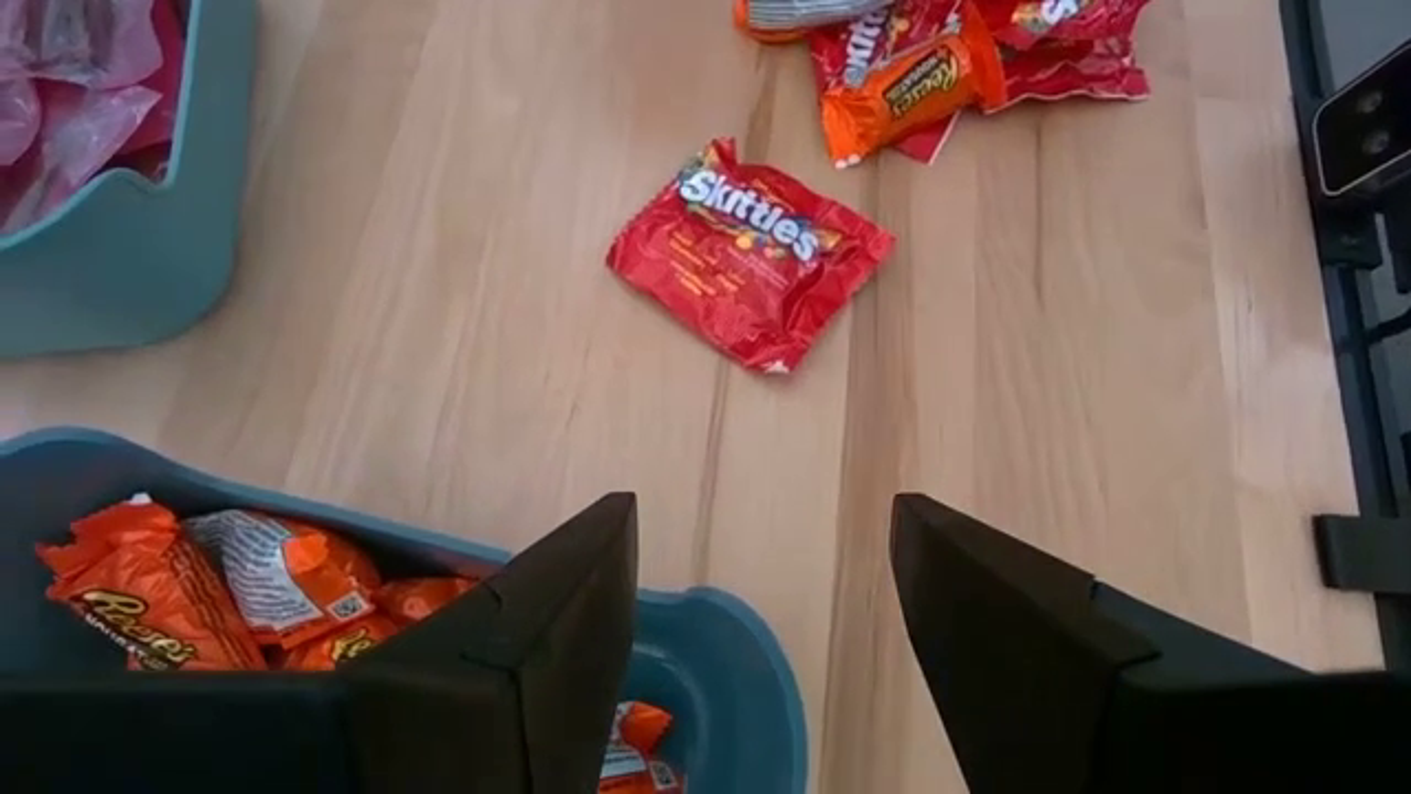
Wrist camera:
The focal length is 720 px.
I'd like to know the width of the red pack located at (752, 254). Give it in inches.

3.2in.

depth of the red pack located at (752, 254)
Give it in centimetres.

26.2cm.

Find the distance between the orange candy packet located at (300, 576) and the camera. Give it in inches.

7.1in.

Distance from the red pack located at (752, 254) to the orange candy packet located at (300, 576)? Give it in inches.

6.9in.

